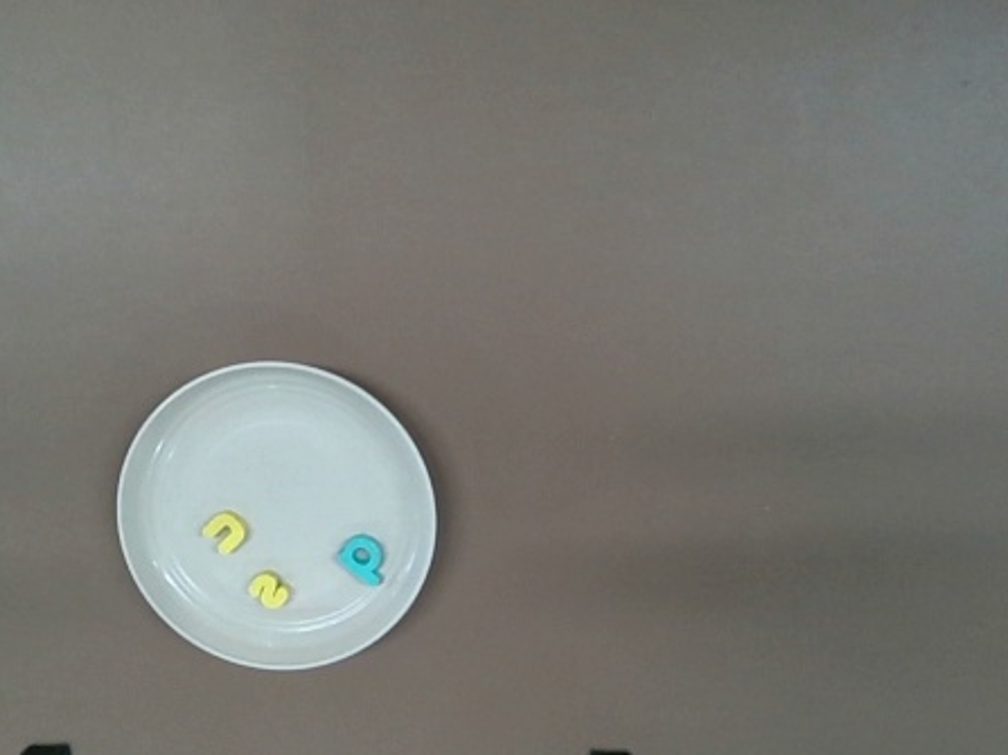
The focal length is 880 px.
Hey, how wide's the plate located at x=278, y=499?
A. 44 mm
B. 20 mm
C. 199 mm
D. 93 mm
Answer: C
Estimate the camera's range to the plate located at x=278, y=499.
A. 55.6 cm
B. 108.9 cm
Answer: A
